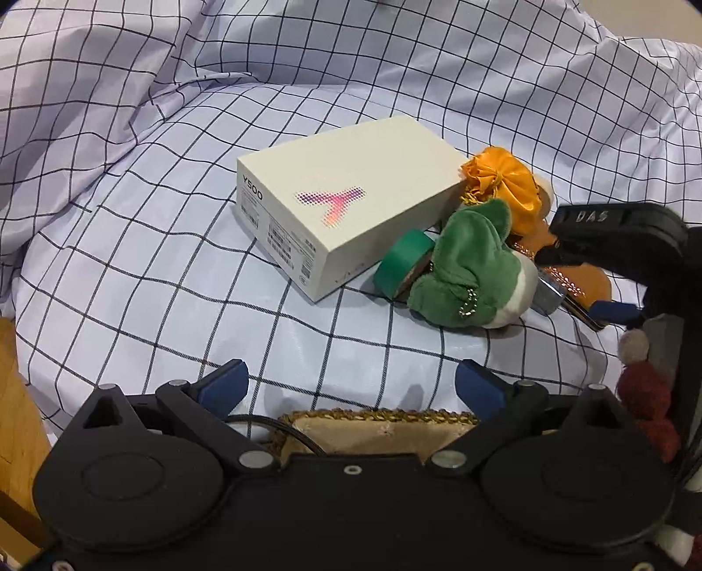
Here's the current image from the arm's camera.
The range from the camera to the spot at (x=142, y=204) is 21.1cm.
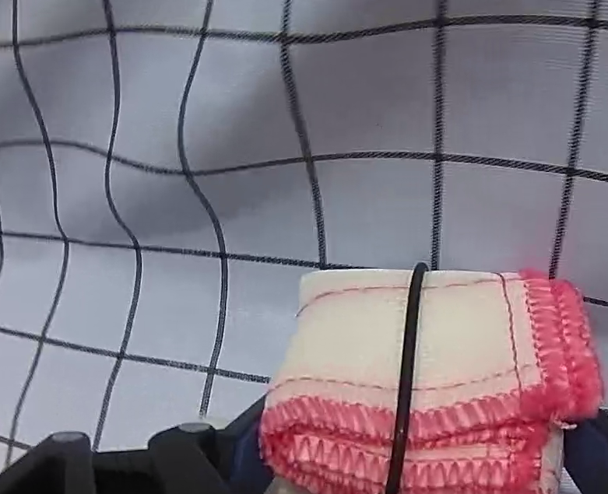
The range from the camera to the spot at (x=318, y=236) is 14.4cm.
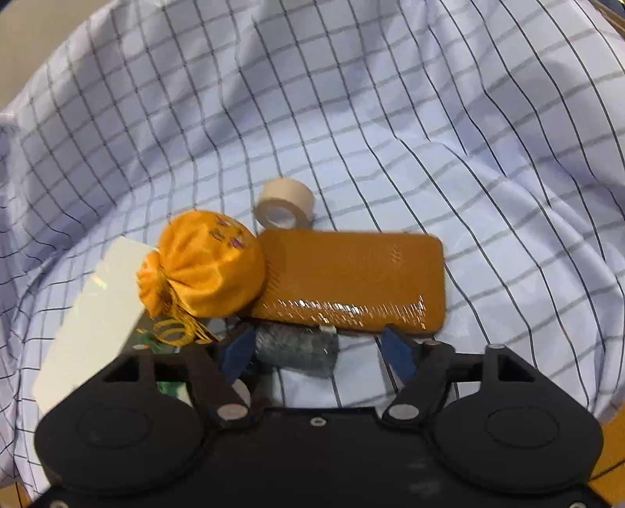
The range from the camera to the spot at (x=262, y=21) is 22.6cm.
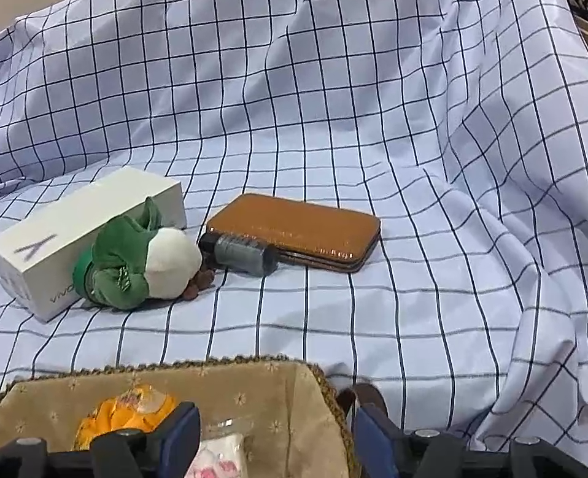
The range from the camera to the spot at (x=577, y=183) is 29.7cm.
